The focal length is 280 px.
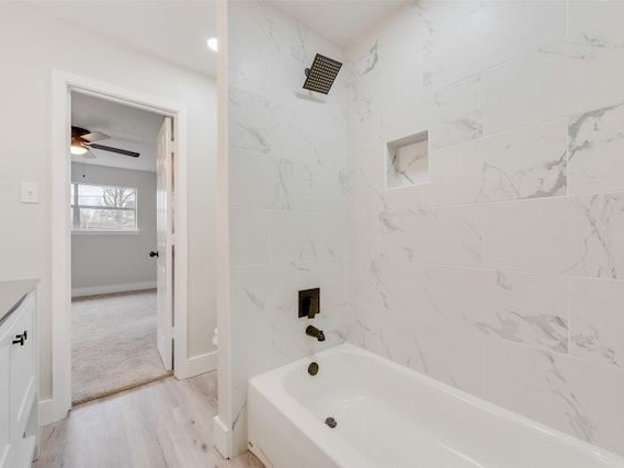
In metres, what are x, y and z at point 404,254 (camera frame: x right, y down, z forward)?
(0.52, 0.12, 1.53)

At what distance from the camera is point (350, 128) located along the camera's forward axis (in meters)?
1.88

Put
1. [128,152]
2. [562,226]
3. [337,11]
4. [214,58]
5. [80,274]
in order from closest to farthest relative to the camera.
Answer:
[562,226], [337,11], [214,58], [128,152], [80,274]

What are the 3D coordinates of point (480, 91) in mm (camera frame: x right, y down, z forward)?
(758, -637, 1208)

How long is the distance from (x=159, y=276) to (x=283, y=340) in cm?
169

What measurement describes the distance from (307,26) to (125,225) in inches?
218

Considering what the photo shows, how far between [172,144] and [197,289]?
46.9 inches

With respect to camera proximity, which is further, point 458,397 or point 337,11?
point 337,11

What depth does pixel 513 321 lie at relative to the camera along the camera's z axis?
111cm

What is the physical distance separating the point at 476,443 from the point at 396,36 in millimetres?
2083

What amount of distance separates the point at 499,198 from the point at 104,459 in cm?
226

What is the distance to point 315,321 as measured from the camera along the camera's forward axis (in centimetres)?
175

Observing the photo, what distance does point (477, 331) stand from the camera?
122 cm

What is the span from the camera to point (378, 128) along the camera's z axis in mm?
1680

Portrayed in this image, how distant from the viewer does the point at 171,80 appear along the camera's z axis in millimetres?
2241

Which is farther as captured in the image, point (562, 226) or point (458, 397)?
point (458, 397)

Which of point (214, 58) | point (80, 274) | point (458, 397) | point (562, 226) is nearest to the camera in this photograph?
point (562, 226)

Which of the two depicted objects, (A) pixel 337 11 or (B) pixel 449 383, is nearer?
(B) pixel 449 383

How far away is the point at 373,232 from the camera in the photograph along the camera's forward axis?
1.71m

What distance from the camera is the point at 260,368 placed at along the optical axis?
1518 mm

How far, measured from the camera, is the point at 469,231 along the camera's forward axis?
1248mm

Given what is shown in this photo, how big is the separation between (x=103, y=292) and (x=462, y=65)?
21.0ft

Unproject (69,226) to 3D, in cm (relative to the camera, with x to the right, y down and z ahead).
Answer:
(-149, -5, 183)
